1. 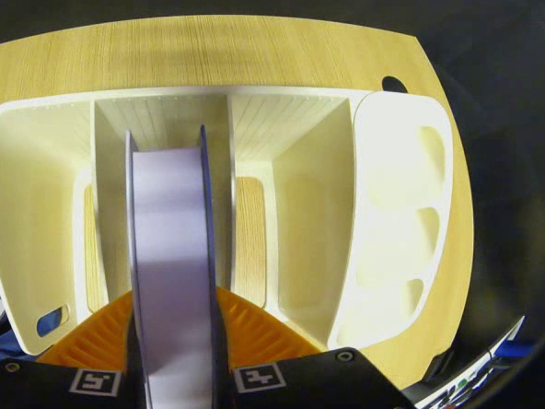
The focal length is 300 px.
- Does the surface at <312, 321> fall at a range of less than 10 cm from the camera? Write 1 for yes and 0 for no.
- 0
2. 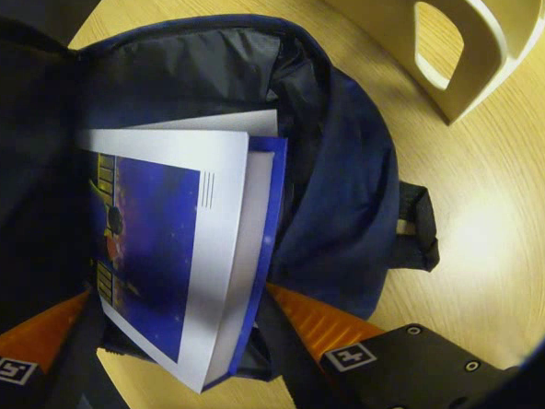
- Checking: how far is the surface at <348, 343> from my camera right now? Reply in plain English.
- The surface at <348, 343> is at a depth of 9.3 cm.
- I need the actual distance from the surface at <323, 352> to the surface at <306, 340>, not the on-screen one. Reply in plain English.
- A string stretched from the surface at <323, 352> to the surface at <306, 340> would measure 1.0 cm.
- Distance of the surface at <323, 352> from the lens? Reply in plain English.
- From the viewpoint of this photo, the surface at <323, 352> is 9.2 cm away.
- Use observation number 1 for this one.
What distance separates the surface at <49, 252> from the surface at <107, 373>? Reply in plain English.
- Straight-line distance, the surface at <49, 252> to the surface at <107, 373>: 22.8 cm.
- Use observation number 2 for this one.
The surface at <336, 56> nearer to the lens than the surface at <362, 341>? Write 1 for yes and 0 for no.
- 0
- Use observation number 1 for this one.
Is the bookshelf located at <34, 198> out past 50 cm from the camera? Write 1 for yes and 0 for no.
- 0
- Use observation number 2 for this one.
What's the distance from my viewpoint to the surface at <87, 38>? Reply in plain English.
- The camera depth at the surface at <87, 38> is 30.0 cm.
